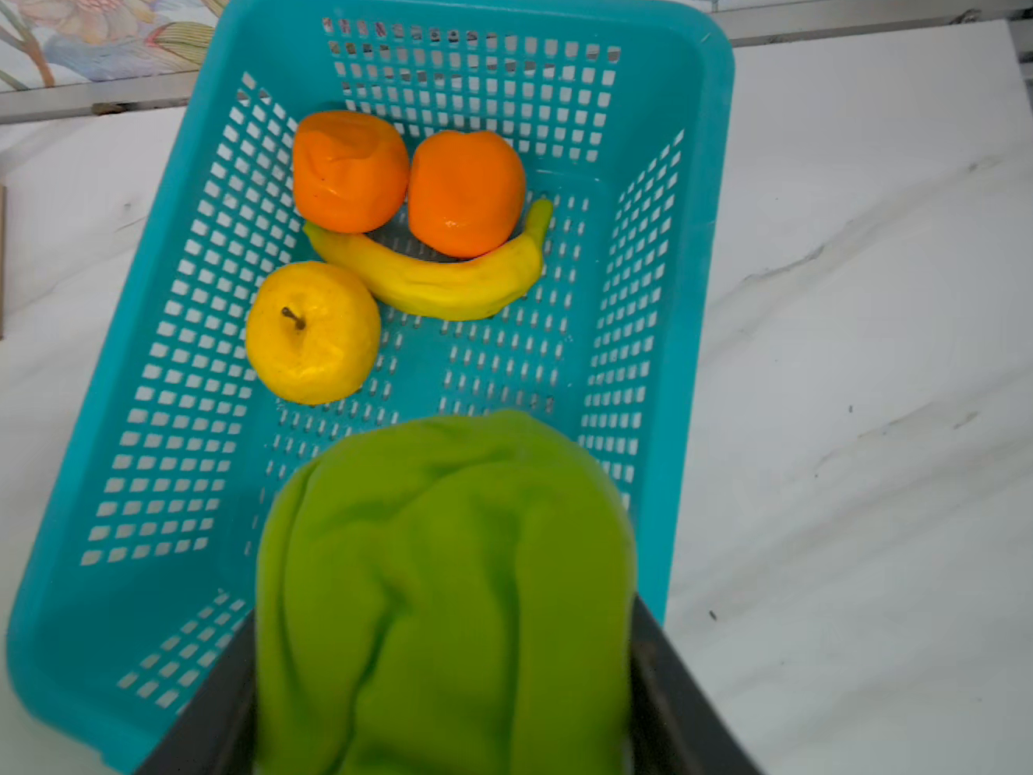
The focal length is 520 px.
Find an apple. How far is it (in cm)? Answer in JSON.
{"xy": [312, 334], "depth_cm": 27.8}
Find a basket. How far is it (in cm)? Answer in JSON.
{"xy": [710, 192], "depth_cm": 22.0}
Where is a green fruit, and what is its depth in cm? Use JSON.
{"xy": [439, 597], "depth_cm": 6.9}
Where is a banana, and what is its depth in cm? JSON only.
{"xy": [439, 282], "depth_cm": 30.4}
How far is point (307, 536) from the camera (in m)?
0.076
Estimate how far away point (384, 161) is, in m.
0.302
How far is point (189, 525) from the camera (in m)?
0.304
